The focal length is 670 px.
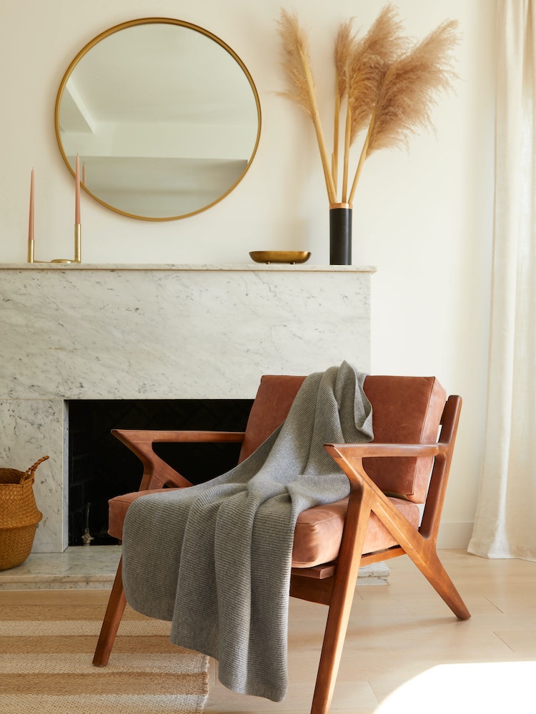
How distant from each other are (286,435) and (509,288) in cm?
140

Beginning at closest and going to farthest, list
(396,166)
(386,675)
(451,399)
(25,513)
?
(386,675) → (451,399) → (25,513) → (396,166)

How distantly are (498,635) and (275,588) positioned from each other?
908mm

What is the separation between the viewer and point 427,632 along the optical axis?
80.0 inches

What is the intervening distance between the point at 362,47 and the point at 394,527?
2.10m

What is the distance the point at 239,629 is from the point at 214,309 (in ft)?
4.97

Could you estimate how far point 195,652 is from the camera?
190 centimetres

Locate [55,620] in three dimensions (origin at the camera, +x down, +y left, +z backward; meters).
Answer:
(0.85, 0.68, -2.15)

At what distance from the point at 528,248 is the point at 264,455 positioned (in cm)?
161

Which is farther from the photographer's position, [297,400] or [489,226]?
[489,226]

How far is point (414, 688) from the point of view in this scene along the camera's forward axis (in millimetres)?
1676

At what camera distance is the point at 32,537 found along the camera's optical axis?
2619 millimetres

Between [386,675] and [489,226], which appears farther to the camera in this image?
[489,226]

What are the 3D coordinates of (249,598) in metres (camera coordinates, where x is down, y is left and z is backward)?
(0.54, 0.04, -1.48)

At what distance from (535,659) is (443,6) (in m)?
2.67

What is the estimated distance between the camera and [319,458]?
1.98 m

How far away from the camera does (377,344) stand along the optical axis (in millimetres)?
3029

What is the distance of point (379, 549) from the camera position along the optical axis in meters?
1.74

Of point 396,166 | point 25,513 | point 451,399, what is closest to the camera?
point 451,399

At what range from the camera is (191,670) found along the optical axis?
5.82 feet

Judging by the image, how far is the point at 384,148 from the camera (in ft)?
9.81

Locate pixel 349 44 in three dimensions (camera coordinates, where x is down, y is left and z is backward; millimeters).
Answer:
(-1354, -351, -2898)

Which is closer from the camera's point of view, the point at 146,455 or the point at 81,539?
the point at 146,455
